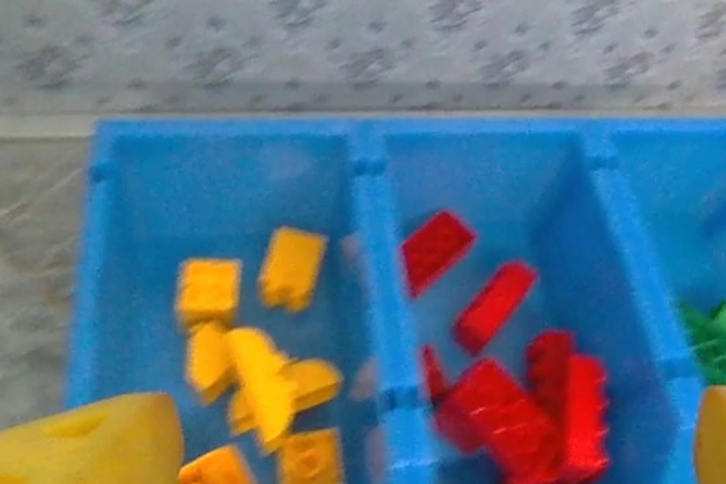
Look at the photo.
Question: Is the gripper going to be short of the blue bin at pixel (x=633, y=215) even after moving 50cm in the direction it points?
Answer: no

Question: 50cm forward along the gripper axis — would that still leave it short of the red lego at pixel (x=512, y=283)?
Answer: no

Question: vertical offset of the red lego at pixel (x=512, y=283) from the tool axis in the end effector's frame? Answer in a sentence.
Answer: The gripper should go 21.3cm down.

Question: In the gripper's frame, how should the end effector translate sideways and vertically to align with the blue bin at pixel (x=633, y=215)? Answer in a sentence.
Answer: It's 12.2cm right and 14.8cm down in the gripper's frame.

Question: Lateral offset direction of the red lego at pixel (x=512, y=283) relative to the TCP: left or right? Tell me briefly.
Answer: From what I can see, right.

